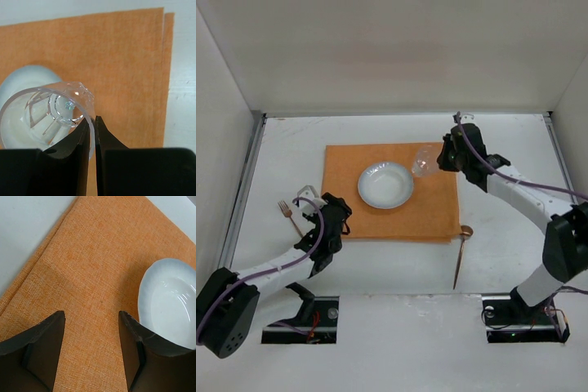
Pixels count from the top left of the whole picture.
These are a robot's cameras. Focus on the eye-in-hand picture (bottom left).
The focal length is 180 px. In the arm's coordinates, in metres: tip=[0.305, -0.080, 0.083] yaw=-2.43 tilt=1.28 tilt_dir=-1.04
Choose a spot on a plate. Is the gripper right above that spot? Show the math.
Plate: pixel (180, 304)
Going straight down, the gripper lands at: (66, 326)
Error right in the picture ~ 0.190 m
Error up in the picture ~ 0.052 m
Picture right, in the arm's axes = (cos(yaw), sin(yaw)) = (cos(-2.43), sin(-2.43)) = (-0.757, -0.653)
Picture up, in the arm's axes = (-sin(yaw), cos(yaw)) = (0.653, -0.757)
Move = error right * picture right + error up * picture up = 0.190 * (-0.757, -0.653) + 0.052 * (0.653, -0.757) = (-0.110, -0.163) m
Goal = tip + move = (0.305, -0.080) + (-0.110, -0.163) = (0.195, -0.243) m
Length of the move = sqrt((-0.110)**2 + (-0.163)**2) = 0.197 m
Lined up (within 0.02 m)? 0.197 >= 0.02, so no
